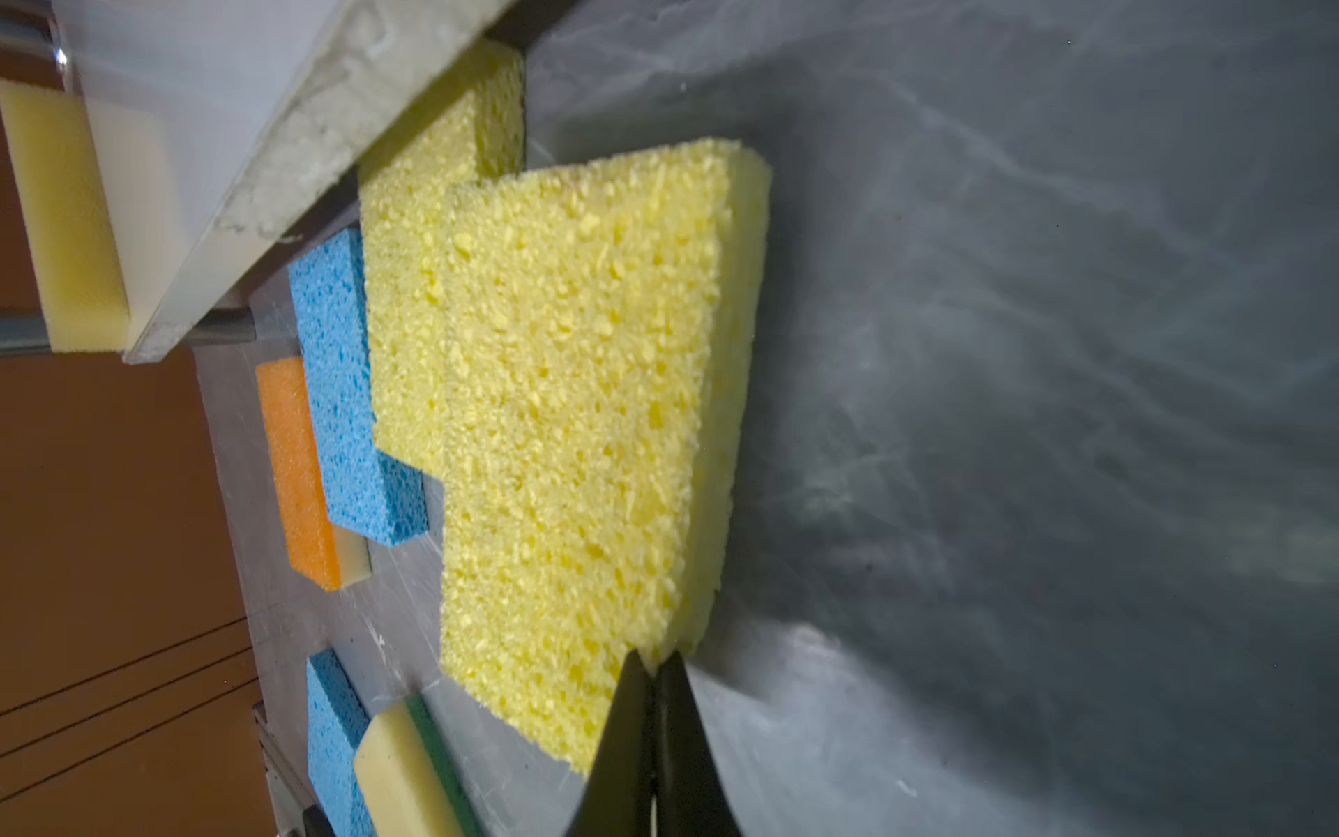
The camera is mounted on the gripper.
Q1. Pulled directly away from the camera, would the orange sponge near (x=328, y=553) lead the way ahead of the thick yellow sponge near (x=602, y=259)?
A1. yes

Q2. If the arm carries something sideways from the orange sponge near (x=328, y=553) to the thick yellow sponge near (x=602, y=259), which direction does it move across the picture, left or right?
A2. right

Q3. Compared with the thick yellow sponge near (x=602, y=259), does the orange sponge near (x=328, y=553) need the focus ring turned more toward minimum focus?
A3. no

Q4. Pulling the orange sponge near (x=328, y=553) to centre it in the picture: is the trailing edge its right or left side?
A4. left

